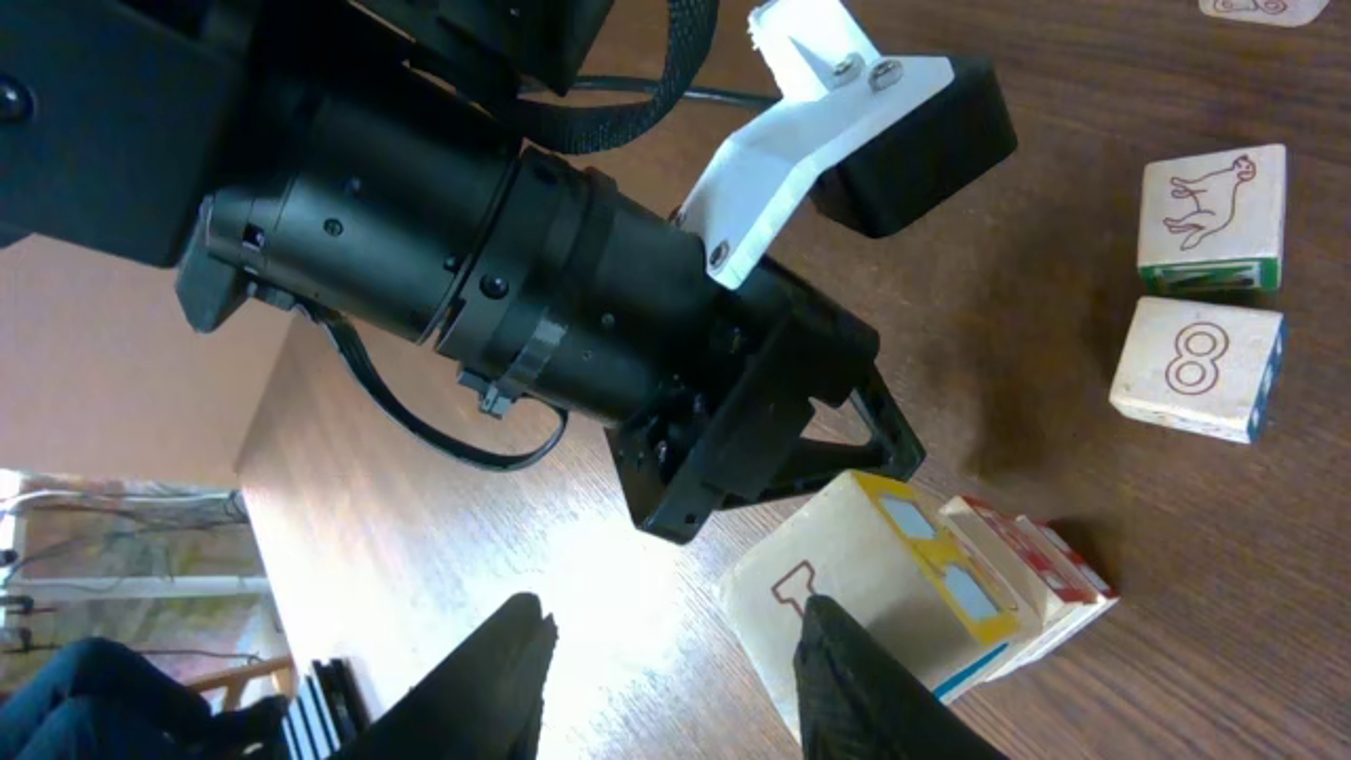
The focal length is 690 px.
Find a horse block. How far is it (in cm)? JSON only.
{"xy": [1208, 212], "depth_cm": 18.0}
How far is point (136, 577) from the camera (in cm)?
207.9
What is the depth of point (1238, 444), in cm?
19.0
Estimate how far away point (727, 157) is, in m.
0.191
